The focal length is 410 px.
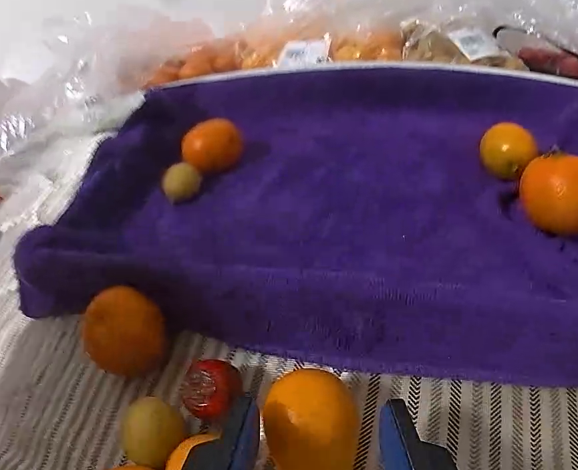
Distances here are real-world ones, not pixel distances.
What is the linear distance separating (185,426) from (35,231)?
0.524ft

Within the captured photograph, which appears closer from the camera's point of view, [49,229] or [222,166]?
[49,229]

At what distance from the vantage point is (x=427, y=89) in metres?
0.27

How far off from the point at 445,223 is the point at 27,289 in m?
0.24

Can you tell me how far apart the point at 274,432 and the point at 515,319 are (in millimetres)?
84

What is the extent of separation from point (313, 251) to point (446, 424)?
0.10m

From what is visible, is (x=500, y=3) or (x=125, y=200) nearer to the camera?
(x=125, y=200)

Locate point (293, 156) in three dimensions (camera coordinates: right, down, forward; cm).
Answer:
(0.3, -5.2, 26.8)

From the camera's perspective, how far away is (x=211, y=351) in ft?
0.57

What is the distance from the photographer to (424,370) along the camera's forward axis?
0.458 feet

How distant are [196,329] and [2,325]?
0.17 meters

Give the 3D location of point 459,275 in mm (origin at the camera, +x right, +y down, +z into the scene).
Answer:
(74, 16, 168)

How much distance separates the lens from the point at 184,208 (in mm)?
253

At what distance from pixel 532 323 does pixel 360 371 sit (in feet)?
0.22

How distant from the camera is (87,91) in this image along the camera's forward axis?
338mm

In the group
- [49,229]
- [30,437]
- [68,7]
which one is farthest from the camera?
[68,7]

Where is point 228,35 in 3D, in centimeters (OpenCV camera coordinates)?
(-7.5, -24.3, 45.5)

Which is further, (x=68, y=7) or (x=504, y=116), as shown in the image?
(x=68, y=7)

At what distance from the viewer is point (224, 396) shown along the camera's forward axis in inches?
5.45

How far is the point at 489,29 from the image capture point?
311mm

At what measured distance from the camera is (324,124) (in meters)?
0.29

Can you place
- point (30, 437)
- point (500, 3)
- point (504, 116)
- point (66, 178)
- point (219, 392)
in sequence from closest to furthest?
point (219, 392) → point (30, 437) → point (504, 116) → point (500, 3) → point (66, 178)

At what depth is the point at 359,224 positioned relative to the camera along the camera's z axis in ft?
0.68
